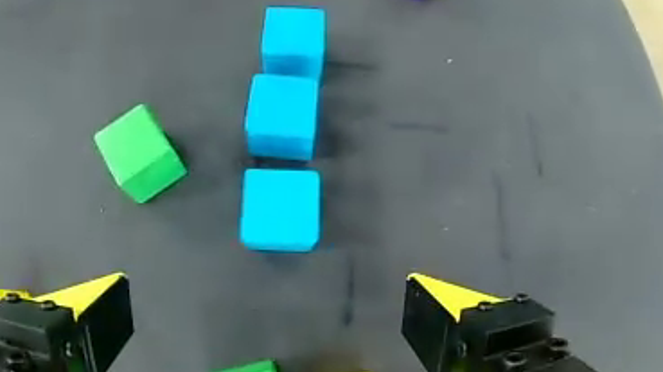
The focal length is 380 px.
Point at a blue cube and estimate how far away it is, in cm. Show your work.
Pixel: (279, 196)
Opposite edges: (241, 210), (320, 210)
Apparent size = 320 − 241 = 79 px
Real size ≈ 3.1 cm
Distance = focal length × real size ÷ apparent size = 380 × 3.1 ÷ 79 = 14.9 cm
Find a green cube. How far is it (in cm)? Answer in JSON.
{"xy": [135, 150], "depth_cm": 16.1}
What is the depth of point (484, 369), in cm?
5.5
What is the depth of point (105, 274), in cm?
16.7
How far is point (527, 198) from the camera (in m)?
0.175
